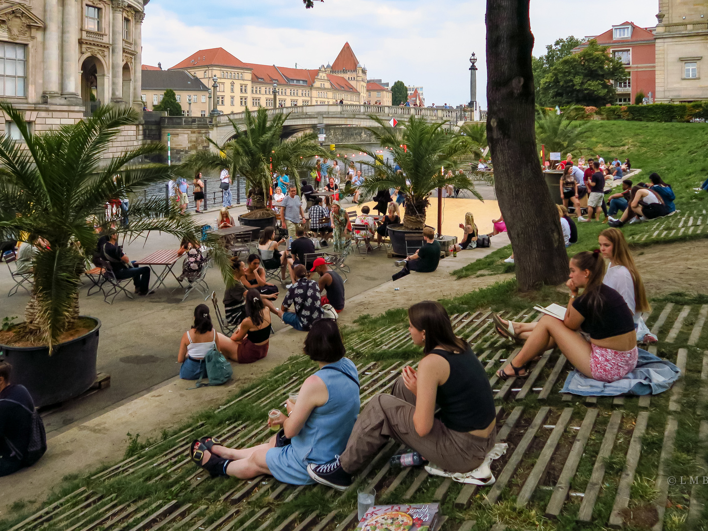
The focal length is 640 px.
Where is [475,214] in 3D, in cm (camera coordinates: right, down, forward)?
(431, -183, 2261)

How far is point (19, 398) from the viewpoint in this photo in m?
5.24

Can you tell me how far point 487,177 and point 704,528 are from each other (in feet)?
48.3

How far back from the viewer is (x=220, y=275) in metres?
13.3

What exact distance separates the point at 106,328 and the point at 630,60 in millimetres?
72481

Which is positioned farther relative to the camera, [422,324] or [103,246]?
[103,246]

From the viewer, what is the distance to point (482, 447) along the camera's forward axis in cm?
385

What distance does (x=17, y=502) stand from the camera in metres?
4.80

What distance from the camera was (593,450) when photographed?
13.3ft

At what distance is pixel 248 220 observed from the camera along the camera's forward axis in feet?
57.4

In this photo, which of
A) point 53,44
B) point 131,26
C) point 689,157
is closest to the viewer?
point 689,157

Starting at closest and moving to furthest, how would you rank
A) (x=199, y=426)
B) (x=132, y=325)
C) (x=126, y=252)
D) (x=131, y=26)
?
(x=199, y=426) < (x=132, y=325) < (x=126, y=252) < (x=131, y=26)

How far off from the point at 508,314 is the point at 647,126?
3573 cm

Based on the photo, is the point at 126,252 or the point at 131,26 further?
the point at 131,26

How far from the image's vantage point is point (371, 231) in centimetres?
1581

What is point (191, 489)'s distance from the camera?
14.8 ft

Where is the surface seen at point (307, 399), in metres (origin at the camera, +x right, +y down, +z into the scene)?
(-0.30, 0.86, 4.11)

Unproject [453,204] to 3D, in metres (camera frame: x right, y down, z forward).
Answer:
(3.91, -2.39, 24.98)

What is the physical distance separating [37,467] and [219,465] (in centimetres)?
191

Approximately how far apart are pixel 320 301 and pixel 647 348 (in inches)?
180

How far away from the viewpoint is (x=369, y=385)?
596cm

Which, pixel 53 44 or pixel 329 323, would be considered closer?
pixel 329 323

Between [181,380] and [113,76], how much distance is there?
46777 millimetres
